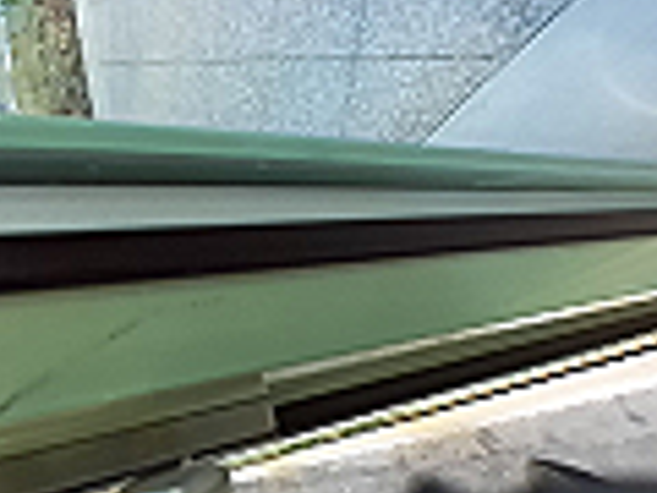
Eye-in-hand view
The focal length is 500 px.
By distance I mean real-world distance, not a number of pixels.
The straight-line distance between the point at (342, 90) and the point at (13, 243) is 134 cm.
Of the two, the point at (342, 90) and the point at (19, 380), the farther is the point at (342, 90).
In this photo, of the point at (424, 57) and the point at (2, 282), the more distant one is the point at (424, 57).
